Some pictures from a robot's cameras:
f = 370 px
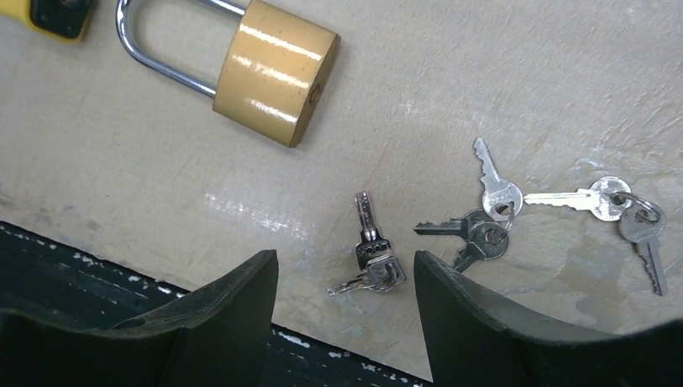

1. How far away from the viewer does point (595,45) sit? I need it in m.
approximately 0.155 meters
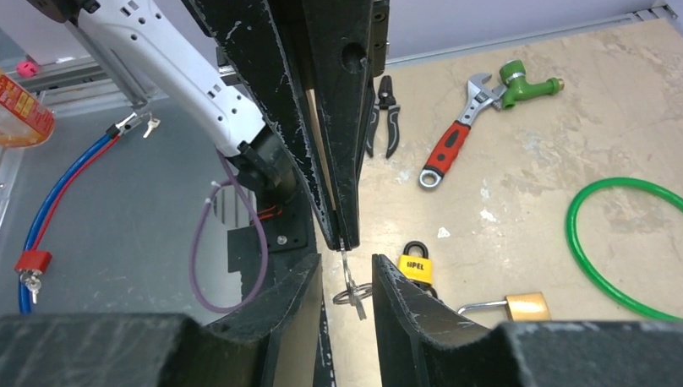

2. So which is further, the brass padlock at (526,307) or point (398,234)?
point (398,234)
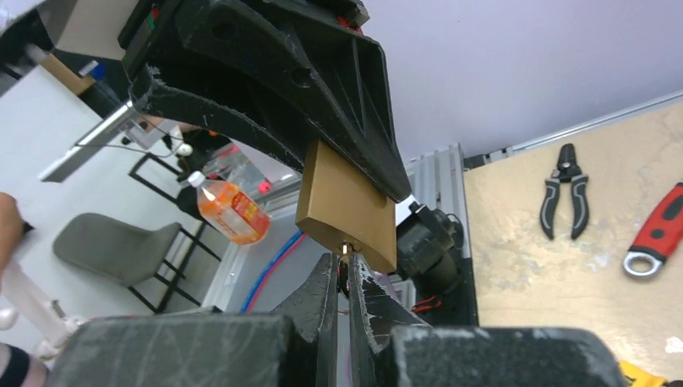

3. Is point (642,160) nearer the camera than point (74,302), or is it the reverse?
point (642,160)
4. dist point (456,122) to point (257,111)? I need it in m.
approximately 0.574 meters
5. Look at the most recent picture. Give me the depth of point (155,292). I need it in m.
approximately 2.520 meters
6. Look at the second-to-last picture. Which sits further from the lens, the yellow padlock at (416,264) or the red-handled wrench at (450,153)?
the red-handled wrench
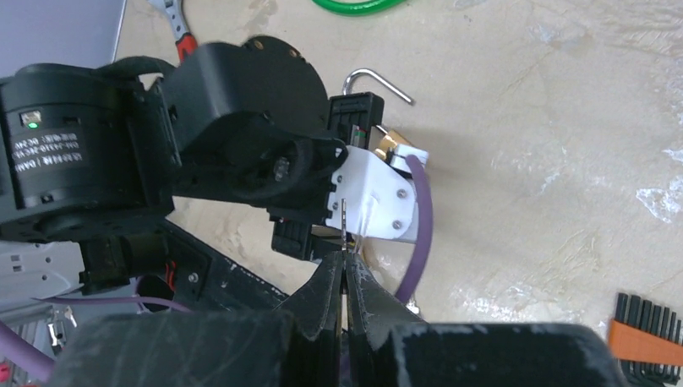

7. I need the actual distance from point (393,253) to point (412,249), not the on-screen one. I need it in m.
approximately 0.021 meters
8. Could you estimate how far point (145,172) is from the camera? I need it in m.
approximately 0.201 meters
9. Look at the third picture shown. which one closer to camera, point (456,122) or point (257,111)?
point (257,111)
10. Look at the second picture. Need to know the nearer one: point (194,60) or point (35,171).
point (194,60)
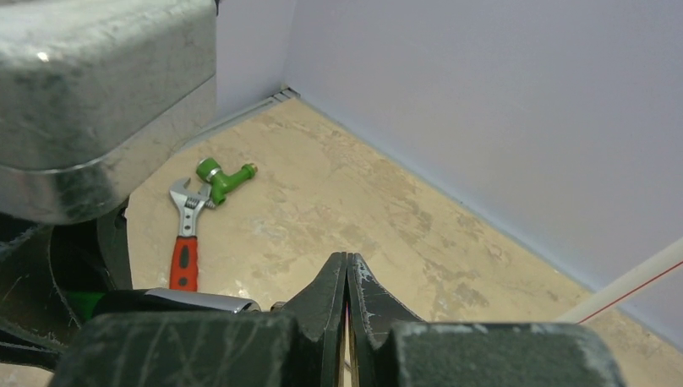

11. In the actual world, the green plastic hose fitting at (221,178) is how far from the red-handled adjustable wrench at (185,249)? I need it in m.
approximately 0.145 meters
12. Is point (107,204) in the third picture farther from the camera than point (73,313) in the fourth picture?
yes
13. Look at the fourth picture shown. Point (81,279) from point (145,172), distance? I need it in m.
approximately 0.307 meters
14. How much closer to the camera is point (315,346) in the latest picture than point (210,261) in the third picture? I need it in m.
2.649 meters
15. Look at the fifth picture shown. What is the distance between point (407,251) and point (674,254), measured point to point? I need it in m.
approximately 0.367 meters
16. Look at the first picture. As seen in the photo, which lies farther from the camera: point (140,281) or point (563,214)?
point (140,281)
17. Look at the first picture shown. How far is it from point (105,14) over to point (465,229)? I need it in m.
approximately 0.222 meters
